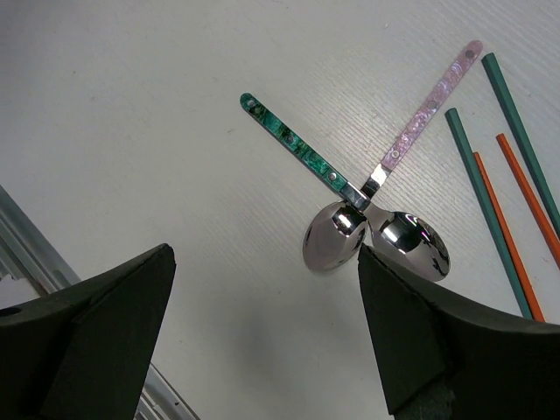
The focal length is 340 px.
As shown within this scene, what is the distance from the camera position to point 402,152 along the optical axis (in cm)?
27.0

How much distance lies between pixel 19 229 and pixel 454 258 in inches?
16.07

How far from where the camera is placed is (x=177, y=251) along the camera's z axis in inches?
12.14

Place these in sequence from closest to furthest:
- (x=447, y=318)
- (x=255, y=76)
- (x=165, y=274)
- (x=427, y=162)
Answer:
(x=447, y=318) < (x=165, y=274) < (x=427, y=162) < (x=255, y=76)

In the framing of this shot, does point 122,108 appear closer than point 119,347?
No

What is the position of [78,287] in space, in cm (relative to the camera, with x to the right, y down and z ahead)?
(-5.7, 2.0, 9.5)

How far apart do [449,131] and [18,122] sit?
404 millimetres

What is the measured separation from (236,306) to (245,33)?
23.7 cm

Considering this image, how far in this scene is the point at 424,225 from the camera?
253mm

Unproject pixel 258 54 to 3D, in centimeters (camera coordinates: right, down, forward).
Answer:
(-1.9, -13.8, 29.3)

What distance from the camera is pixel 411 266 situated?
248mm

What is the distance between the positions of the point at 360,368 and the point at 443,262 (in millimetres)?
110

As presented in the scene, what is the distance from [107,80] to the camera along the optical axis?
12.68 inches

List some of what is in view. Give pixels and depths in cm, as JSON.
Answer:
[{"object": "pink-handled spoon", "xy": [425, 109], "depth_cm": 26.6}, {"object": "green-handled spoon", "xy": [298, 152], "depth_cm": 27.7}]

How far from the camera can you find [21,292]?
33.9 centimetres

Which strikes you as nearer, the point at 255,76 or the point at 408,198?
the point at 408,198

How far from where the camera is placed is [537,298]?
25.2 centimetres

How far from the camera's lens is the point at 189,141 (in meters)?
0.306
